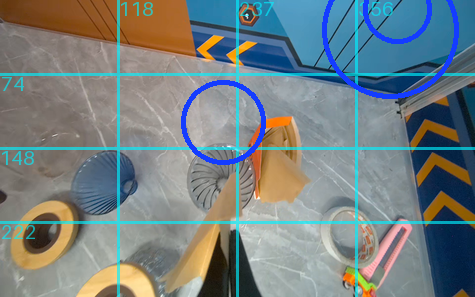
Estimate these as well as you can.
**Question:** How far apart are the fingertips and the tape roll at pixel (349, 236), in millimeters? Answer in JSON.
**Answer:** {"answer_mm": 344}

